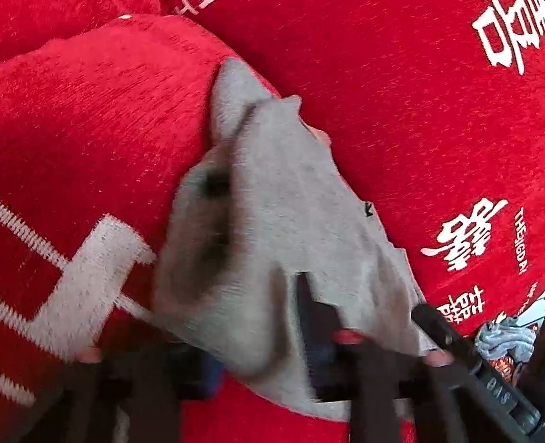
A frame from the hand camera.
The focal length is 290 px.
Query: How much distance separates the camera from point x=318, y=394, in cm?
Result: It's about 7.2 centimeters away.
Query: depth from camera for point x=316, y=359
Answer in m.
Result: That's 0.080 meters.
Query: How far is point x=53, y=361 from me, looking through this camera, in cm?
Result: Approximately 6.3 centimeters.
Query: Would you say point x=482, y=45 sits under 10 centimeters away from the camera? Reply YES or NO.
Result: NO
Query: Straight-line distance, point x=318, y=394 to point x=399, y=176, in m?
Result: The distance is about 0.392 meters.
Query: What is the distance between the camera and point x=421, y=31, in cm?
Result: Approximately 27.5 centimeters.
